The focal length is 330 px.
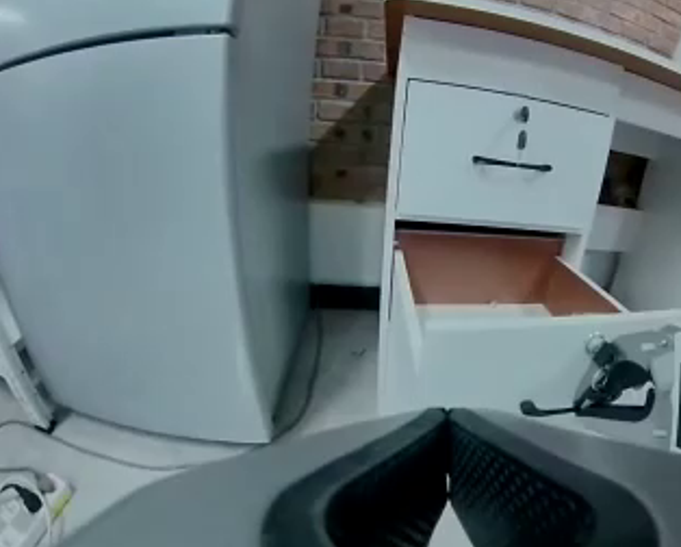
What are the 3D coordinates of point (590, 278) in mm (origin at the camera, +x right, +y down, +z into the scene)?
(837, 31, 895)

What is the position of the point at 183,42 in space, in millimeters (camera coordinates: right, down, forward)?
(-194, -251, 329)

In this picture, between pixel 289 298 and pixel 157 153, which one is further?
pixel 289 298

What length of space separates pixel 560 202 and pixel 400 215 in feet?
0.78

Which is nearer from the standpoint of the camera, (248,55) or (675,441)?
(675,441)

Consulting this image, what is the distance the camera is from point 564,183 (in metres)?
0.38

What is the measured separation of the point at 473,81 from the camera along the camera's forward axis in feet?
1.16

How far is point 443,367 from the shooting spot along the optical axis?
9.69 inches

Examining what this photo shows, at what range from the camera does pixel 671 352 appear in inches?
5.53

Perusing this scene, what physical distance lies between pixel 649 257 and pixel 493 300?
2.335 ft

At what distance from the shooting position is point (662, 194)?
652 mm

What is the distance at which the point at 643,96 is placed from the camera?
31.5 centimetres

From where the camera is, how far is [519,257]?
466 millimetres

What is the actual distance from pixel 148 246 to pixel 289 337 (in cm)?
43.1

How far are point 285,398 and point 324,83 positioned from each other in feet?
2.69

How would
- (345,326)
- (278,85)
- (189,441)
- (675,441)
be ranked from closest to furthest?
1. (675,441)
2. (278,85)
3. (189,441)
4. (345,326)

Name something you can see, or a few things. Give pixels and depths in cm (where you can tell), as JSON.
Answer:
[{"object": "grey fridge", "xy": [122, 72]}, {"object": "drawer", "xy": [499, 276], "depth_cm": 49.0}]

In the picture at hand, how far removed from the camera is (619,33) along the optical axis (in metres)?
0.63
